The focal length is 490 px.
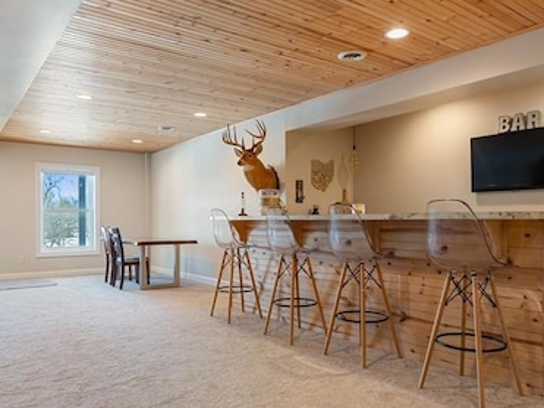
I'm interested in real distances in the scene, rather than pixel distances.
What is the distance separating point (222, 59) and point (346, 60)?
3.62ft

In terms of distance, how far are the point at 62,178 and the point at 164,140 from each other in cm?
224

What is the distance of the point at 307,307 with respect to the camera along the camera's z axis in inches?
162

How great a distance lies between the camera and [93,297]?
6178 millimetres

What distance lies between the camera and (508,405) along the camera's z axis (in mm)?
2536

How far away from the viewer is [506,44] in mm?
3814

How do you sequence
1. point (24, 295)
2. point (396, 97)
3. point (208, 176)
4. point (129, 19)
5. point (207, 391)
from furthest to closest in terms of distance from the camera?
point (208, 176) → point (24, 295) → point (396, 97) → point (129, 19) → point (207, 391)

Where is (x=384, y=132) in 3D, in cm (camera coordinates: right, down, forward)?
(142, -90, 613)

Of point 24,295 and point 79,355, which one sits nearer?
point 79,355

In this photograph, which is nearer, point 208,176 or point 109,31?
point 109,31

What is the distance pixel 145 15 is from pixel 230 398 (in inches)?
97.4

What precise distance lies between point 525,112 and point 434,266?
2.26m

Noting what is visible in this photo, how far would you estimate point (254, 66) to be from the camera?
4401 mm

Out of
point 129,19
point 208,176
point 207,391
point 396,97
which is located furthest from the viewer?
point 208,176

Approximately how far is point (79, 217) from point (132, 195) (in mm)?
1049

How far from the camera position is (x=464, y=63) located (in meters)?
4.11

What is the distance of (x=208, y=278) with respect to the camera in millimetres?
7544

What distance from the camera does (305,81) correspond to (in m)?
4.91

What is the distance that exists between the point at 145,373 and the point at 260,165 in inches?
132

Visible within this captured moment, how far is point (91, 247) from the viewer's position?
9.07 m

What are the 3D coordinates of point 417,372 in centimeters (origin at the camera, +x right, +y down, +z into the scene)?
(90, 104, 308)

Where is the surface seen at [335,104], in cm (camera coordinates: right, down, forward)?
(70, -111, 538)
